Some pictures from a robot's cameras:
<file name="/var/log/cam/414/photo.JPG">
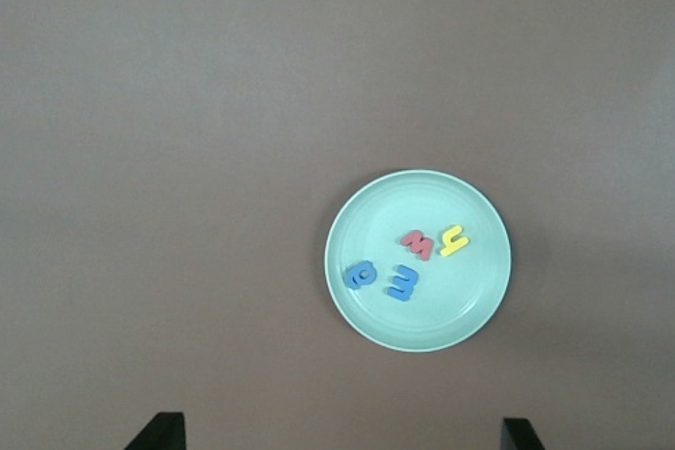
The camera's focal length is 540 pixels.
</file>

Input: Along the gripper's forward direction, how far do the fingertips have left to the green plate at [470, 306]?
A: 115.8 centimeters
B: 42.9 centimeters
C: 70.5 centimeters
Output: B
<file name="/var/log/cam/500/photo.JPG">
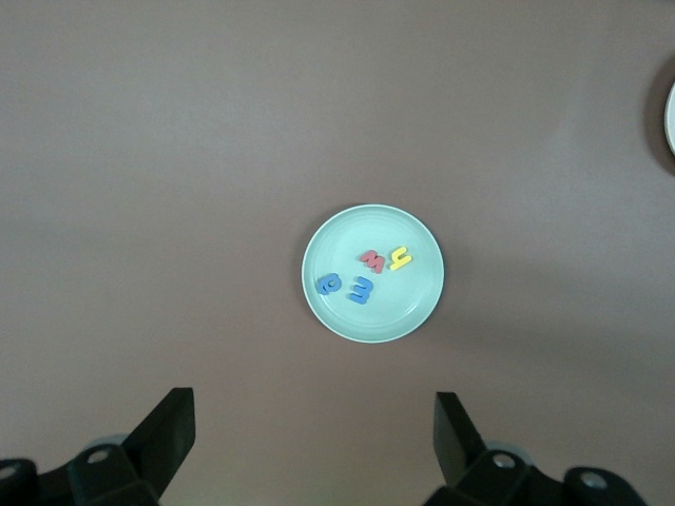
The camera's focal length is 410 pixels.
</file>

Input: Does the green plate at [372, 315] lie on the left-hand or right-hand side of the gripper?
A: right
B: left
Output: A
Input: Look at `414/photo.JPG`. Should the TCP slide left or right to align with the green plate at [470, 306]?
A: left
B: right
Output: B
